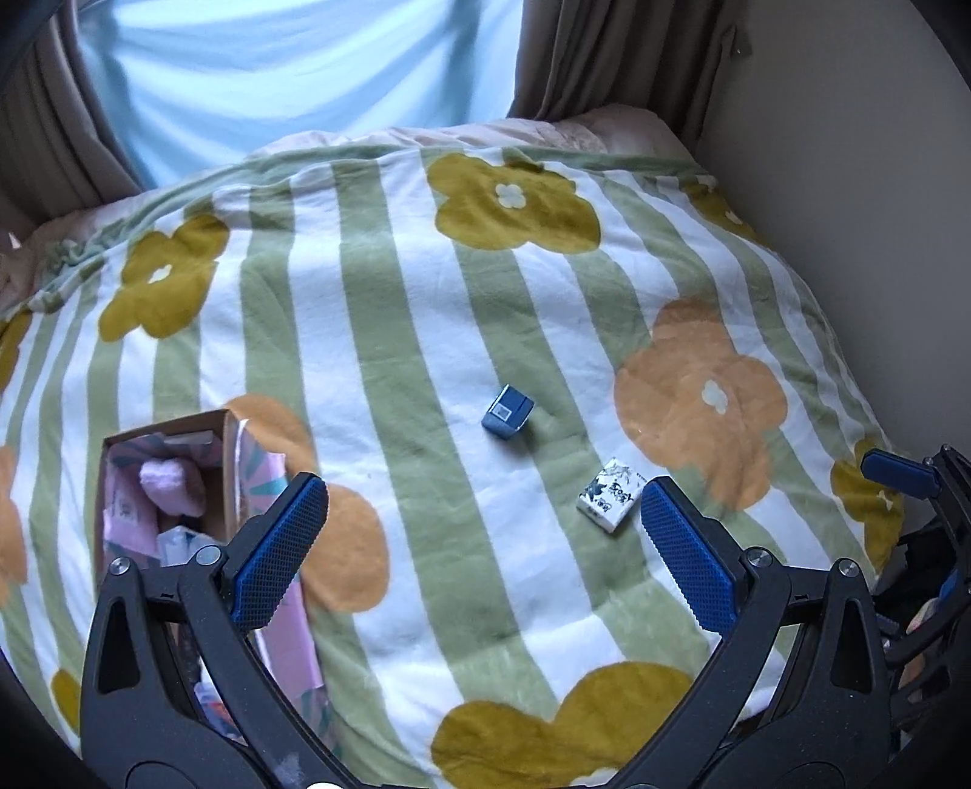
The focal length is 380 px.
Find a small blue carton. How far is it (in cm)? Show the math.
Location: (507, 414)
Opposite edges: (494, 434), (521, 393)
Size in the image = sqrt((521 - 494)**2 + (434 - 393)**2) = 49 px
Physical size ~ 4.8 cm
Depth = focal length * physical size / size in the image = 380 * 4.8 / 49 = 37.2 cm
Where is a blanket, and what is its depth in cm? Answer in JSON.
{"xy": [352, 297], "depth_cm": 40.1}
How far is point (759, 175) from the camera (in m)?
0.64
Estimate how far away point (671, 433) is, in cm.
38.3
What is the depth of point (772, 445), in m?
0.37
